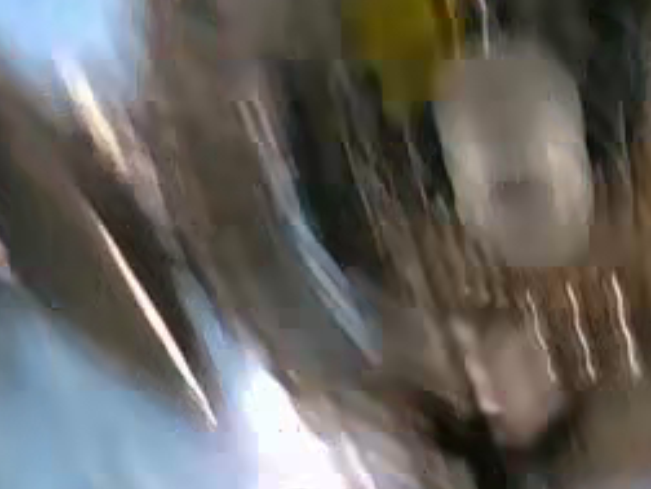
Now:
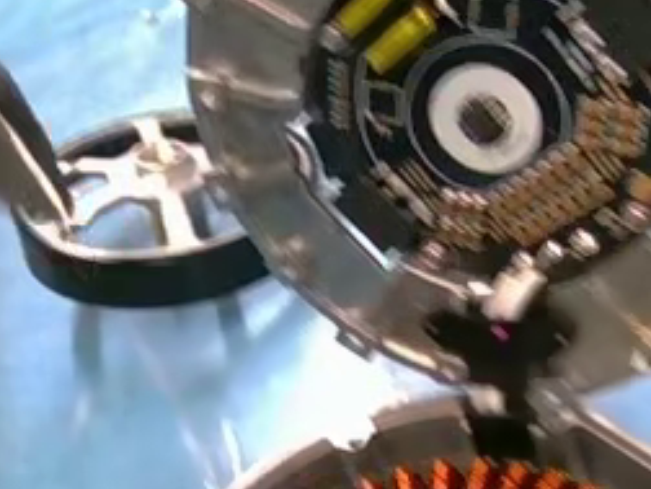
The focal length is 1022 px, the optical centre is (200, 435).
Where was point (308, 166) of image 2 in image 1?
[282, 199]
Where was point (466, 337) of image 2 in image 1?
[457, 435]
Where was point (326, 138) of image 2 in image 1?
[308, 177]
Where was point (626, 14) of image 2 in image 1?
out of view
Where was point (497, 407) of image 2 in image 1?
out of view
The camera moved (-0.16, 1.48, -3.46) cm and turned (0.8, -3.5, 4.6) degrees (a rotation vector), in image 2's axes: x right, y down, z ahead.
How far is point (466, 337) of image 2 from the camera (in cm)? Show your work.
Same point in image 1: (457, 435)
Lens distortion: small
With the camera's turn undone = (457, 435) rotated by (-0.8, 3.5, -4.6) degrees = (524, 426)
Shift in y = 426 - 337 = 89 px
Pixels from centre = 426 - 435 = -9 px
Depth = (focal length × move down - pixels from centre × move ahead) / shift = (1022 × 1.48 - (-9) × (-3.46)) / 89 = (1512.56 - 31.14) / 89 = 1481.42 / 89 = 16.6 cm
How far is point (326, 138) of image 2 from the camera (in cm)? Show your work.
Same point in image 1: (308, 177)
Lens distortion: small
With the camera's turn undone = (308, 177) rotated by (-0.8, 3.5, -4.6) degrees = (350, 180)
Shift in y = 180 - 138 = 42 px
Pixels from centre = 180 - 435 = -255 px
Depth = (focal length × move down - pixels from centre × move ahead) / shift = (1022 × 1.48 - (-255) × (-3.46)) / 42 = (1512.56 - 882.3) / 42 = 630.26 / 42 = 15.0 cm
